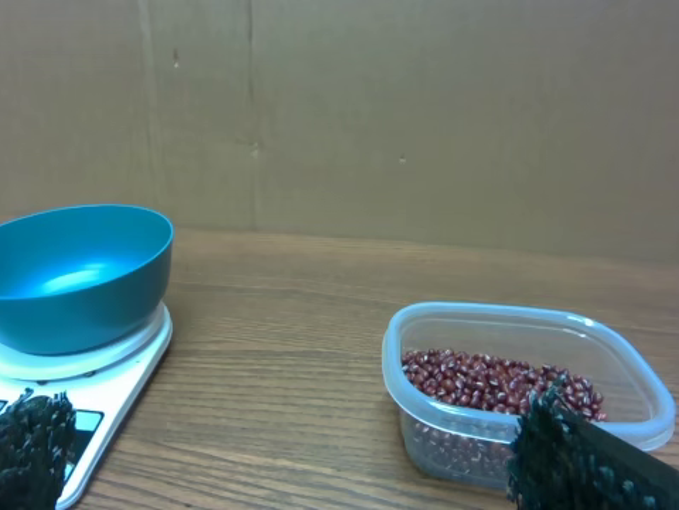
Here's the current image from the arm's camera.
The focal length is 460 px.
(1) how far away is the surface at 38,194 from the camera in this shot
(in m) Round it.
Solution: 0.65 m
(2) Along the optical axis, what's the offset from the surface at 439,441 to the surface at 160,27? (in m) Round it.
Solution: 0.27 m
(3) What is the distance between the camera and the surface at 290,411? (in m) Round it.
Solution: 0.34 m
